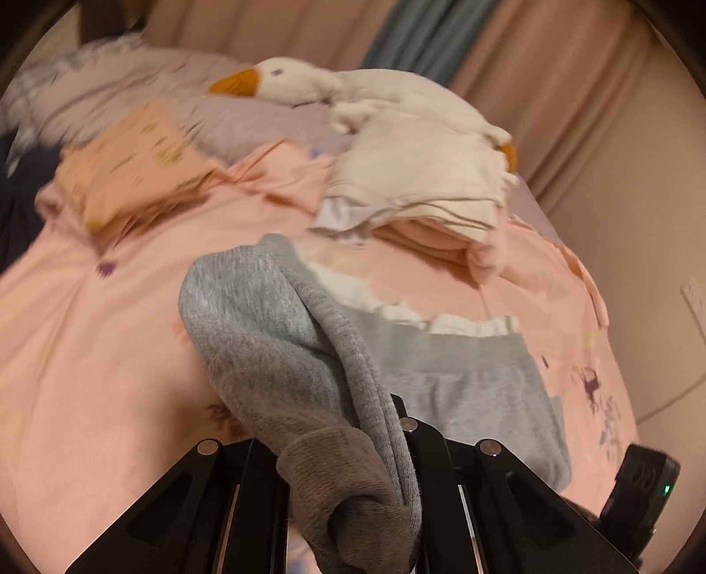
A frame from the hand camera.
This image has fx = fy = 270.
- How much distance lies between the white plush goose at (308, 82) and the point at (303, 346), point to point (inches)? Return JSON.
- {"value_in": 26.6}
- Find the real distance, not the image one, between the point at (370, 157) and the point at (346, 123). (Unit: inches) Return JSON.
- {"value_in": 10.0}
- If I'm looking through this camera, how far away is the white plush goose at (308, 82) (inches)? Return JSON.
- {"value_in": 19.3}
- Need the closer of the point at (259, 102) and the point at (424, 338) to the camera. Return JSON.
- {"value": "point at (424, 338)"}
